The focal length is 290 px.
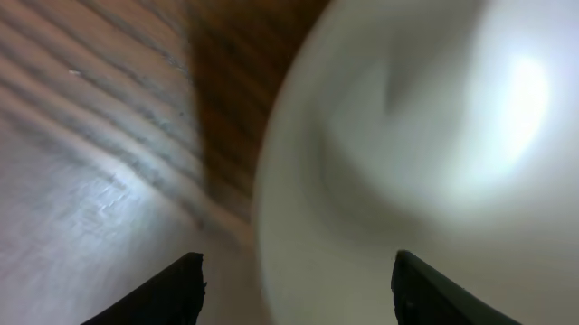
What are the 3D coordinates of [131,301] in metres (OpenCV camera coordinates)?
(-0.035, 0.030, 0.064)

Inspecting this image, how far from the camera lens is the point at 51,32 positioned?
0.09 meters

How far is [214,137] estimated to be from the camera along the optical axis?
0.12m

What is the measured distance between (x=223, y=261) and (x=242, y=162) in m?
0.05

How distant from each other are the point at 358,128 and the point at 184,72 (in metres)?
0.07

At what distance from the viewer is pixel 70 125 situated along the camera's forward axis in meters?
0.10

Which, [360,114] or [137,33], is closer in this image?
[137,33]

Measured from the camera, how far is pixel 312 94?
4.64 inches

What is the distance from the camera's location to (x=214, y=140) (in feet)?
0.39

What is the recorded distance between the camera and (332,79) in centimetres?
11.6

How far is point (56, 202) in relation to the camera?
11.3 centimetres

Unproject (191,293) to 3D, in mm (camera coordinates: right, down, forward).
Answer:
(-29, 38, 85)

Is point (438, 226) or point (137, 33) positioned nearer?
point (137, 33)

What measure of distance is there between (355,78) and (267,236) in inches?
3.17

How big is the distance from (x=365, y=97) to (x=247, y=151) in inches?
2.10

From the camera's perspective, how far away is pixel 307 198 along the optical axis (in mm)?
135

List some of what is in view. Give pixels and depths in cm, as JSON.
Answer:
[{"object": "cream bowl", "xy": [425, 154], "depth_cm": 13.5}]

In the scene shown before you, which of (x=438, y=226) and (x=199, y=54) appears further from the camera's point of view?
(x=438, y=226)
